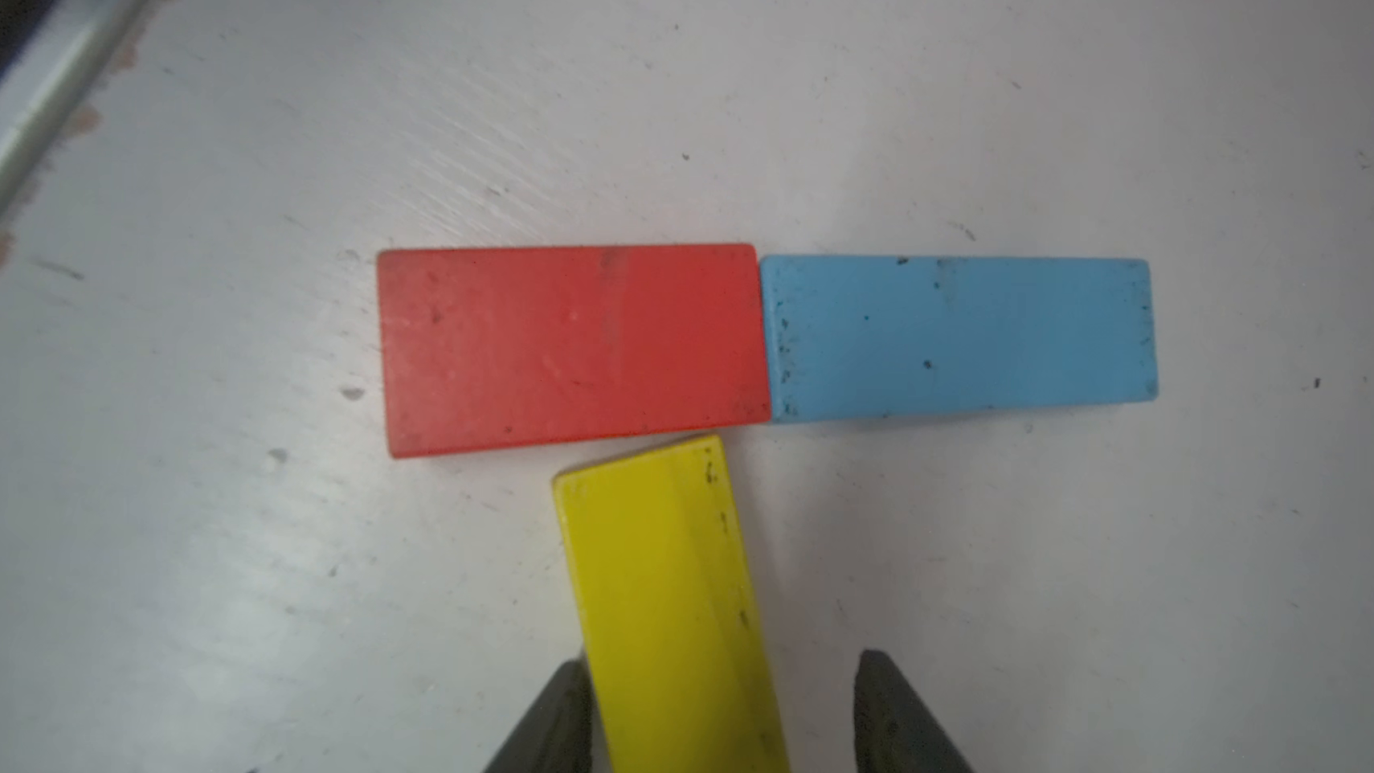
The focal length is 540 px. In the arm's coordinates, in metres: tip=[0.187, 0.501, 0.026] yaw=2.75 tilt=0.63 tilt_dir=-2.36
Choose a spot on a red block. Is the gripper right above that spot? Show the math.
Red block: pixel (571, 348)
Where the gripper would land: (708, 692)
Offset right in the picture ~ -0.025 m
Offset up in the picture ~ 0.053 m
Picture right, in the arm's axes = (cos(yaw), sin(yaw)) = (cos(2.75), sin(2.75)) = (-0.924, 0.382)
Picture up, in the arm's axes = (-sin(yaw), cos(yaw)) = (-0.382, -0.924)
Move = offset right * picture right + offset up * picture up = -0.025 * (-0.924, 0.382) + 0.053 * (-0.382, -0.924) = (0.003, -0.059) m
New position = tip + move = (0.187, 0.501) + (0.003, -0.059) = (0.190, 0.442) m
Distance to move = sqrt(0.003**2 + (-0.059)**2) = 0.059 m
Lined up (within 0.02 m)? 0.059 >= 0.02, so no
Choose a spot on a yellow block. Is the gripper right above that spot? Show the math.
Yellow block: pixel (665, 590)
Where the gripper would land: (708, 692)
Offset right in the picture ~ -0.008 m
Offset up in the picture ~ 0.017 m
Picture right, in the arm's axes = (cos(yaw), sin(yaw)) = (cos(2.75), sin(2.75)) = (-0.924, 0.382)
Picture up, in the arm's axes = (-sin(yaw), cos(yaw)) = (-0.382, -0.924)
Move = offset right * picture right + offset up * picture up = -0.008 * (-0.924, 0.382) + 0.017 * (-0.382, -0.924) = (0.001, -0.019) m
New position = tip + move = (0.187, 0.501) + (0.001, -0.019) = (0.188, 0.482) m
Distance to move = sqrt(0.001**2 + (-0.019)**2) = 0.019 m
Lined up (within 0.02 m)? 0.019 < 0.02, so yes
